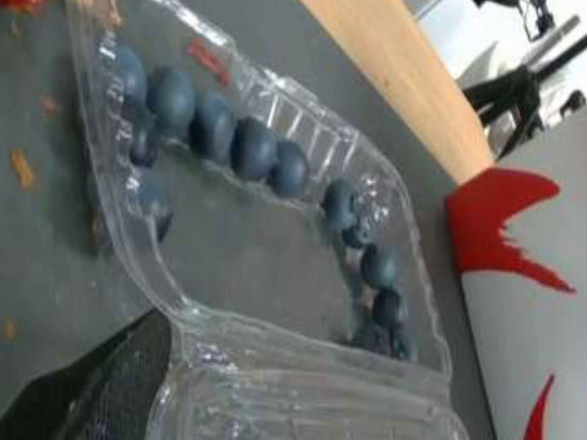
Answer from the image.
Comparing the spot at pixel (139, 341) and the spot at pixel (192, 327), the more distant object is the spot at pixel (192, 327).
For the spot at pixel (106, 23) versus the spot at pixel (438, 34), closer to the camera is the spot at pixel (106, 23).
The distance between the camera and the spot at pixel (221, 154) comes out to 0.216 metres.
